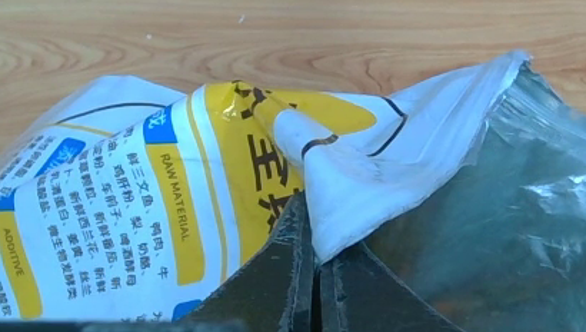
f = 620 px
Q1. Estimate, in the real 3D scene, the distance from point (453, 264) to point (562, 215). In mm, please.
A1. roughly 39 mm

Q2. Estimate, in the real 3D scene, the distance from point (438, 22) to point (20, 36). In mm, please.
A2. roughly 290 mm

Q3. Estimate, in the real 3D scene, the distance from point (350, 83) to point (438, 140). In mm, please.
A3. roughly 281 mm

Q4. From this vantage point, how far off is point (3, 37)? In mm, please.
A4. 405 mm.

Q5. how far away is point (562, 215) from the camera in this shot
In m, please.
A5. Point (562, 215) sits about 0.192 m away.

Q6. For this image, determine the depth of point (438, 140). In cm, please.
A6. Maybe 15.3 cm.

